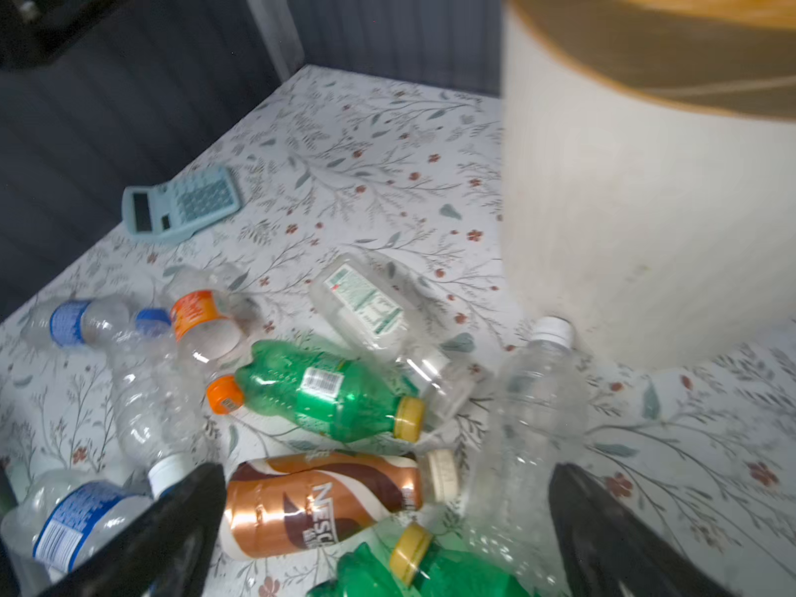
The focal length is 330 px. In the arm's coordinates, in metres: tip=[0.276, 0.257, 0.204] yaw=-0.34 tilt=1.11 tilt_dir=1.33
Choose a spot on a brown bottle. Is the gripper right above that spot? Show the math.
Brown bottle: at (320, 504)
Spot straight below the gripper: (434, 524)
Gap right in the picture ≈ -0.069 m
Gap up in the picture ≈ 0.009 m
Picture right, in the arm's axes = (cos(yaw), sin(yaw)) = (cos(-0.34), sin(-0.34)) = (0.943, -0.333)
Picture up, in the arm's axes = (-sin(yaw), cos(yaw)) = (0.333, 0.943)
Move = gap right * picture right + gap up * picture up = -0.069 * (0.943, -0.333) + 0.009 * (0.333, 0.943) = (-0.062, 0.031) m
Target = tip + move = (0.276, 0.257) + (-0.062, 0.031) = (0.214, 0.288) m
Distance to move = sqrt((-0.062)^2 + 0.031^2) = 0.069 m
Lined up (within 0.02 m)? 0.069 >= 0.02, so no
